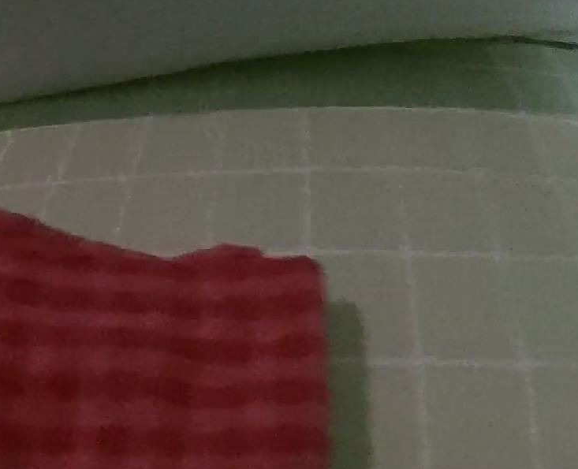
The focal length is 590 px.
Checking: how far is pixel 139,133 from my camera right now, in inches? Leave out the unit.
11.0

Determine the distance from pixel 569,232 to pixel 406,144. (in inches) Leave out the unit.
3.2

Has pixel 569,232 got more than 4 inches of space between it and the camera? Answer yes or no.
Yes

